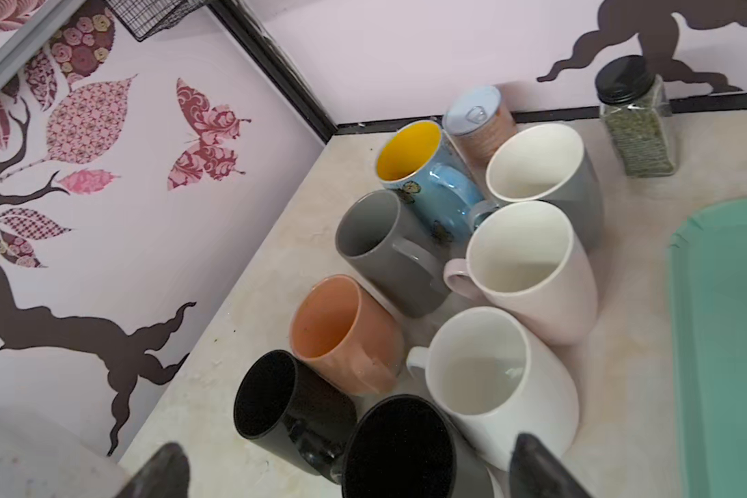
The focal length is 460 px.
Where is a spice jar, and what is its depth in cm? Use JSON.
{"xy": [631, 88], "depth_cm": 36.8}
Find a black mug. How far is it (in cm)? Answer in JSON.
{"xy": [293, 415], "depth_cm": 40.7}
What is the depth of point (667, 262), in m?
0.35
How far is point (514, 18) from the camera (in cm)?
53.7
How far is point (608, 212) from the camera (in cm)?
43.4
